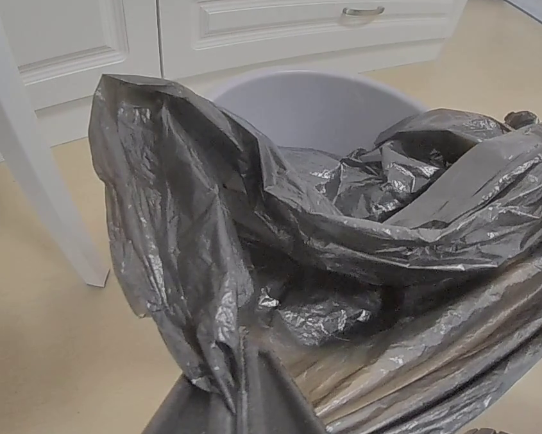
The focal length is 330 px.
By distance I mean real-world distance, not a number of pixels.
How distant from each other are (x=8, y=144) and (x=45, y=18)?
0.844ft

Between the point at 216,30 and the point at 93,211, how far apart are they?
327mm

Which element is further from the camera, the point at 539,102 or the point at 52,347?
the point at 539,102

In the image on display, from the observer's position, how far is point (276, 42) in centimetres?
53.1

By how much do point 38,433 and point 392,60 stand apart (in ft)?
3.12

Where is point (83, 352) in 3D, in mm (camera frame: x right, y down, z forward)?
(-201, 155, 324)

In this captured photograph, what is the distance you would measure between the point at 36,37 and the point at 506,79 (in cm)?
122.9

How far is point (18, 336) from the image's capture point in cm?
31.3

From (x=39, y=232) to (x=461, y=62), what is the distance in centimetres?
115.7

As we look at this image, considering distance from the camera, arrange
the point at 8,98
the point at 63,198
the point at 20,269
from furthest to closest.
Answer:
the point at 20,269 → the point at 63,198 → the point at 8,98

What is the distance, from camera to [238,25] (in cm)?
46.6

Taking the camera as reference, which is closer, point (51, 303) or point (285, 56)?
point (51, 303)

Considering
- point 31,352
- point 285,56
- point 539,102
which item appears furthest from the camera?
point 539,102

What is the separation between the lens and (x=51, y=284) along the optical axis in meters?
0.36

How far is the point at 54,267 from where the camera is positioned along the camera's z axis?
36.8 centimetres

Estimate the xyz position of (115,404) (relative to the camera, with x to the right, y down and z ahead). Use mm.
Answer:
(-154, 199, 303)

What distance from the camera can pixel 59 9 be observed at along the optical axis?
308 millimetres

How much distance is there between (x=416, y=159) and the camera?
0.735ft

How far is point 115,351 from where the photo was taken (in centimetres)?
33.3

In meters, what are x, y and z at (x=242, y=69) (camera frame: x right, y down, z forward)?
(-0.047, -0.261, 0.553)

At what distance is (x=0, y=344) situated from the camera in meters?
0.30

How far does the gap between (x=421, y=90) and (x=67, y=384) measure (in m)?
0.87

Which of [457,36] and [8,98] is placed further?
[457,36]
